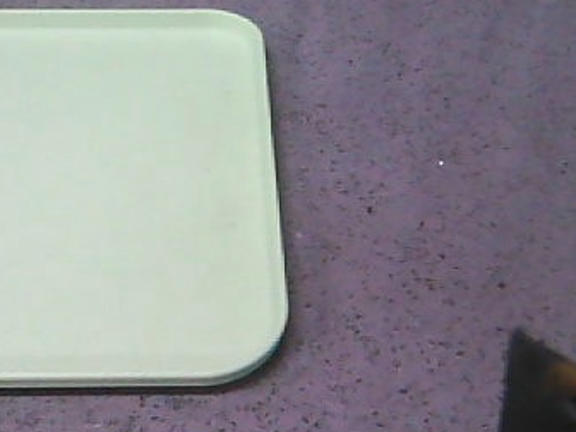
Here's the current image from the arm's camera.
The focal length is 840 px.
<question>What's the distance from my viewpoint to the surface at [424, 91]?</question>
<answer>About 471 mm from the camera.</answer>
<question>The surface at [330, 372] — depth?</question>
<answer>Estimated at 329 mm.</answer>
<question>Checking: how far is the surface at [240, 98] from my camera right now?</question>
<answer>Close to 454 mm.</answer>
<question>depth from camera for the surface at [307, 100]</question>
<answer>Depth: 461 mm.</answer>
<question>How far from the surface at [240, 98] is the surface at [460, 175]?</question>
<answer>The distance is about 122 mm.</answer>
<question>Measure the surface at [330, 372] to the surface at [307, 100], straight line.</question>
<answer>Roughly 180 mm in a straight line.</answer>
<question>From where this photo was taken, how far away is the surface at [402, 110]?</question>
<answer>Somewhere near 458 mm.</answer>
<question>Let me know the depth of the surface at [460, 175].</question>
<answer>Approximately 420 mm.</answer>
